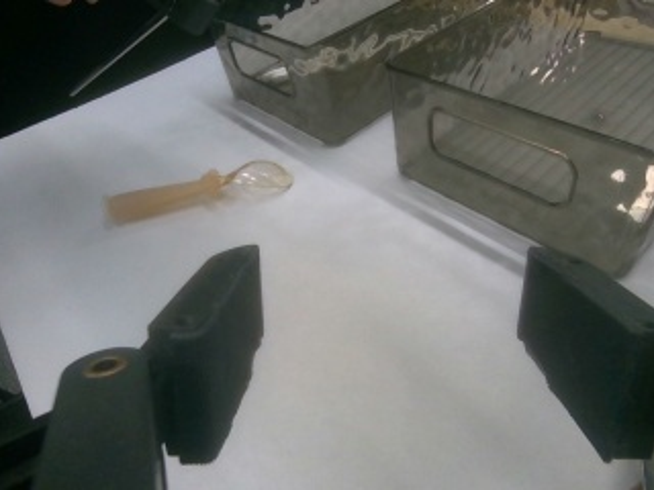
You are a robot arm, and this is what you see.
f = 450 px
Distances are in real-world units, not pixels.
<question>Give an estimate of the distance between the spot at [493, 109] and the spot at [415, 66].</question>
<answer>~7.6 centimetres</answer>
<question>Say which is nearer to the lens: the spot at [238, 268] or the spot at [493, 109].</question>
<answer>Closer: the spot at [238, 268]</answer>
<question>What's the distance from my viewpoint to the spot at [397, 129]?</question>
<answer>About 27.1 centimetres from the camera.</answer>
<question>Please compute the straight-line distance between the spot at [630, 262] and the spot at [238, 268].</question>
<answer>My estimate is 19.8 centimetres.</answer>
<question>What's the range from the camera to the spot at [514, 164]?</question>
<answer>28.1 centimetres from the camera.</answer>
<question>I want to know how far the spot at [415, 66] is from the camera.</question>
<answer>26.0 centimetres.</answer>
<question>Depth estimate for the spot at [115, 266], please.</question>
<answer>Maybe 28.6 centimetres.</answer>
